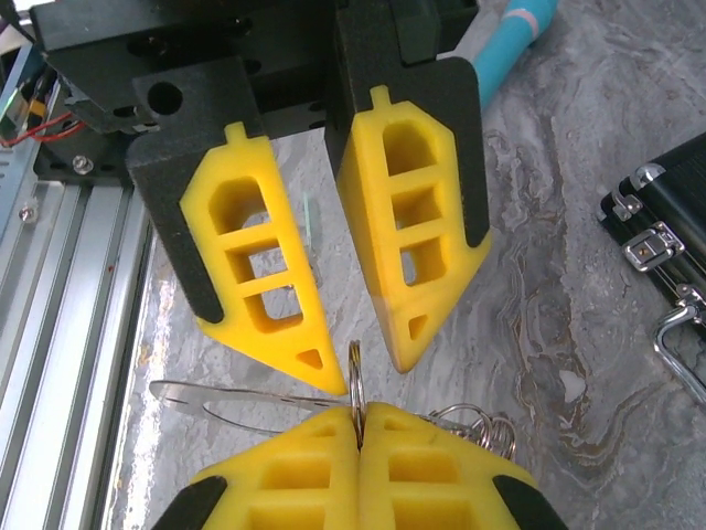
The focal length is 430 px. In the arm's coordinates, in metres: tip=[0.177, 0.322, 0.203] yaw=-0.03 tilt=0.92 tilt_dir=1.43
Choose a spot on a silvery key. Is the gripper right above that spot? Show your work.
Silvery key: pixel (221, 391)
Where the gripper would land: (314, 466)
Offset right in the picture ≈ -0.059 m
Offset up in the picture ≈ 0.043 m
Picture right, in the arm's axes = (cos(yaw), sin(yaw)) = (cos(-0.03), sin(-0.03)) = (1.000, -0.030)
Picture up, in the arm's axes = (-sin(yaw), cos(yaw)) = (0.030, 1.000)
Move = offset right × picture right + offset up × picture up = -0.059 × (1.000, -0.030) + 0.043 × (0.030, 1.000) = (-0.058, 0.045) m
New position = tip + move = (0.177, 0.322) + (-0.058, 0.045) = (0.119, 0.367) m
Length of the move = √((-0.058)² + 0.045²) = 0.073 m
Lined up (within 0.02 m)? 0.073 ≥ 0.02, so no
